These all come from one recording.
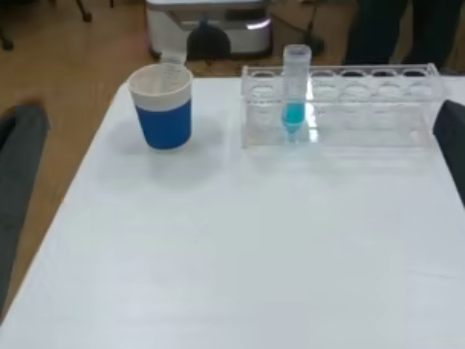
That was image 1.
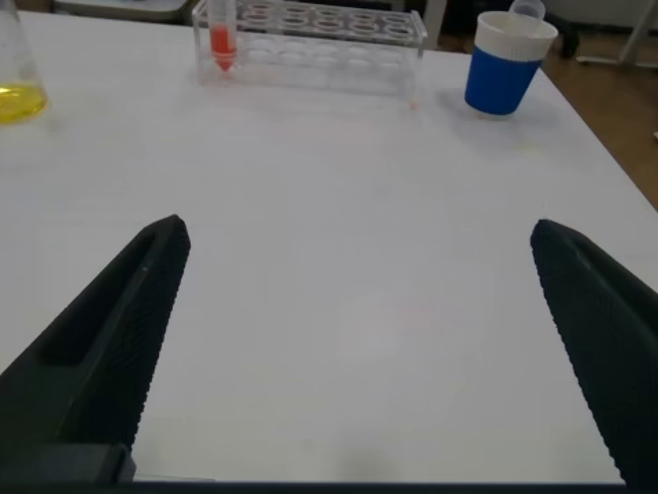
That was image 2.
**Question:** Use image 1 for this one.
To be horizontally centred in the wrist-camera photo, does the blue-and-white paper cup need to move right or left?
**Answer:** right

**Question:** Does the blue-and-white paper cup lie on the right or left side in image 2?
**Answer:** right

